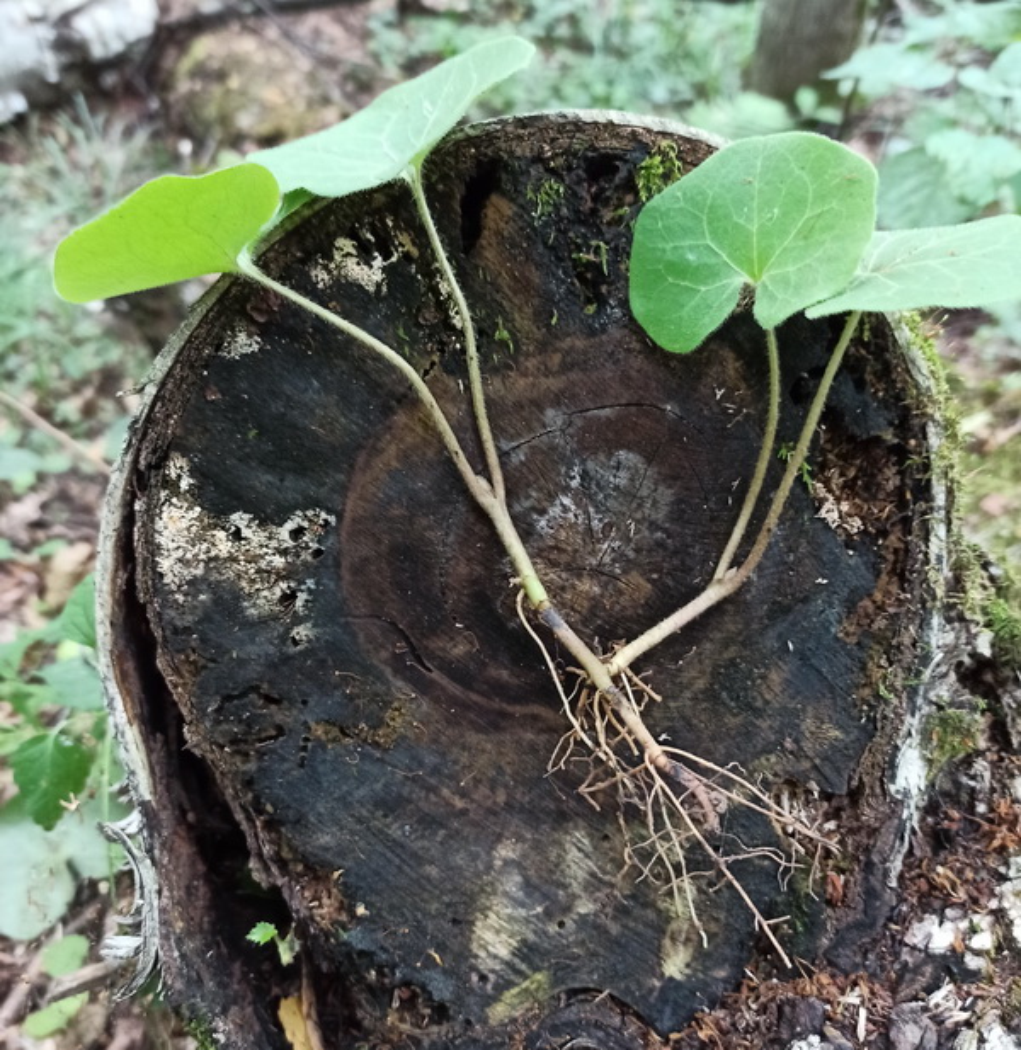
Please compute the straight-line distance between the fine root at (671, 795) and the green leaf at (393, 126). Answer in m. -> 0.174
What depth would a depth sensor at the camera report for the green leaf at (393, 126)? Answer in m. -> 0.273
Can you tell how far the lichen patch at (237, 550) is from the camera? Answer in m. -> 0.283
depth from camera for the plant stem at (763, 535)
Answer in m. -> 0.296
